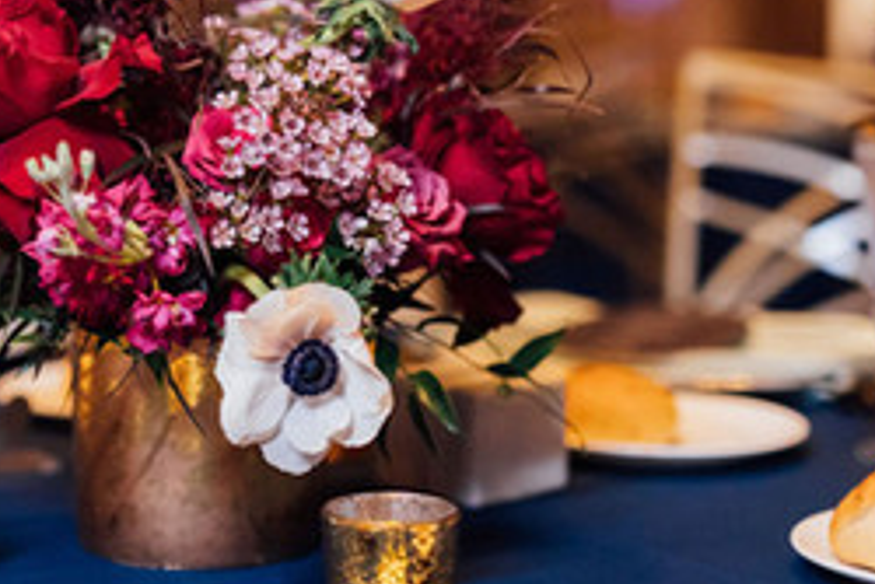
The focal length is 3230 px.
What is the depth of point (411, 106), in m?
1.91
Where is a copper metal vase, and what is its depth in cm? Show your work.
Position in the image: (176, 473)
Edges: (75, 389), (292, 557)
Span in the image = sqrt((292 - 75)**2 + (557 - 389)**2) = 274 px
True span ~ 16.2 cm
Distance = focal length * true span / span in the image = 3230 * 16.2 / 274 = 191.0 cm
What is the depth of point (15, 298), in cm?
187.6
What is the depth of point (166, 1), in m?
1.91
